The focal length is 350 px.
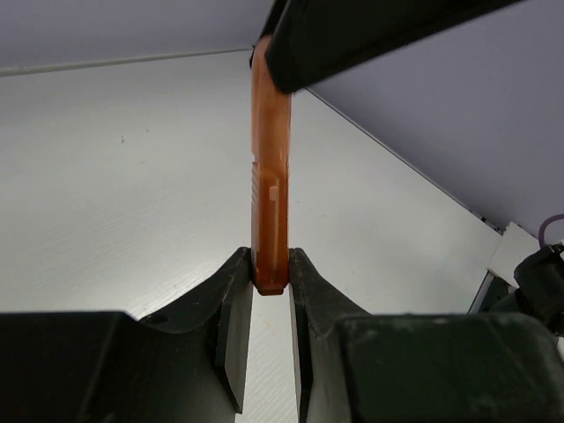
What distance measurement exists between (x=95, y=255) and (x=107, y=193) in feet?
0.29

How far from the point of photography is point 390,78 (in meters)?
0.71

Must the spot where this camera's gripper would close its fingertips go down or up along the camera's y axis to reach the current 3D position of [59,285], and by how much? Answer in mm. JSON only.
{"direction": "down", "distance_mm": 50}

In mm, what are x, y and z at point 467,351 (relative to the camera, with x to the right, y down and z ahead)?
(17, 13, 32)

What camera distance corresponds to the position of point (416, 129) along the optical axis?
72.1 centimetres

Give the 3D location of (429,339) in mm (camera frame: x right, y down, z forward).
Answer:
(14, 12, 33)

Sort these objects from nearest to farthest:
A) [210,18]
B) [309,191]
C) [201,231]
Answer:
[201,231], [309,191], [210,18]

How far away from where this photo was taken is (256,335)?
0.348ft

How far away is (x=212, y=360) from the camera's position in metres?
0.05

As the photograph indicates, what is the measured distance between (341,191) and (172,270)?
1.012 ft

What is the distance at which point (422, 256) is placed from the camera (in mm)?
530

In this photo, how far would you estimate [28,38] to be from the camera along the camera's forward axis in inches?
20.09

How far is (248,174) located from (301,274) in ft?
1.40

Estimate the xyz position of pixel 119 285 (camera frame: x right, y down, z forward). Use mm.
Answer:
(-166, 70, 344)

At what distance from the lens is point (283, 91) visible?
0.342 feet

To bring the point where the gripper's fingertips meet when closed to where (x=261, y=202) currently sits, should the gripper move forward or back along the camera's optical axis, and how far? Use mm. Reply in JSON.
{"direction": "back", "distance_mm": 33}

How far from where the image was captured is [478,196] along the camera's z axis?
2.279 ft

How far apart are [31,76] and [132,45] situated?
192 millimetres

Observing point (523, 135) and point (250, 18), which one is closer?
point (523, 135)

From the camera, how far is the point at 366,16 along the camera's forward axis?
0.09 metres

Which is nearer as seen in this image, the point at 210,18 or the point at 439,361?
the point at 439,361

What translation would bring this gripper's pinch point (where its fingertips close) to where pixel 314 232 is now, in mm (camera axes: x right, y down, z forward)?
(47, 6, 336)

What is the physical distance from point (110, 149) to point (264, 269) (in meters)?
0.42

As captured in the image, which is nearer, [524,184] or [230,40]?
[524,184]

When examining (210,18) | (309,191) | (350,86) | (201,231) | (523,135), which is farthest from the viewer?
(350,86)

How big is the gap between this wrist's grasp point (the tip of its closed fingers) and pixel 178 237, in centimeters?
28.2

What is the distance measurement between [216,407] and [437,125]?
73.9cm
